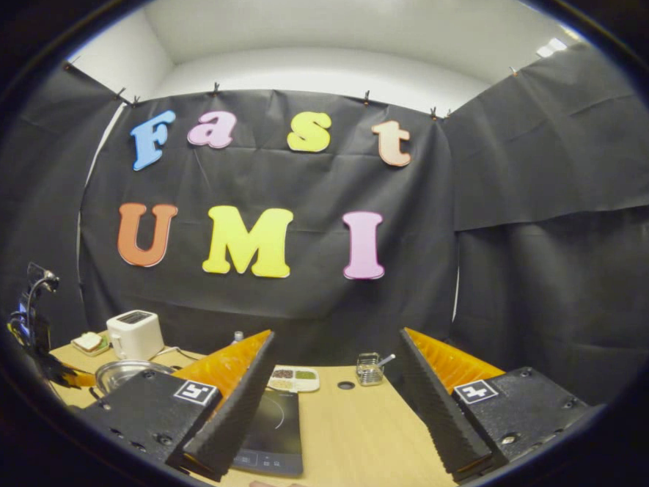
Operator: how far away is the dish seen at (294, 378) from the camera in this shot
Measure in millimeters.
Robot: The dish seen at (294, 378) sits about 652mm away.
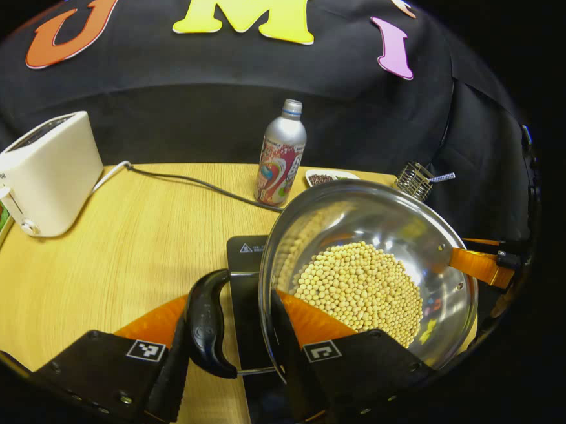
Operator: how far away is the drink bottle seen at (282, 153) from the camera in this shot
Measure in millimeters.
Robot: The drink bottle seen at (282, 153) sits about 270mm away.
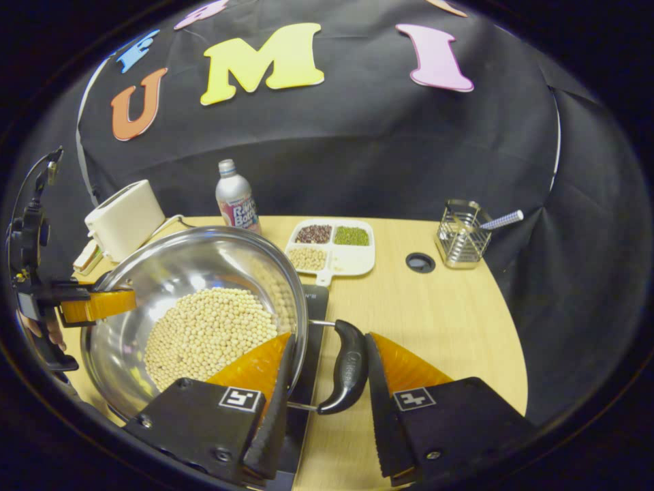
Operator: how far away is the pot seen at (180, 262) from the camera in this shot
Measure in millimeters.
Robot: The pot seen at (180, 262) sits about 249mm away.
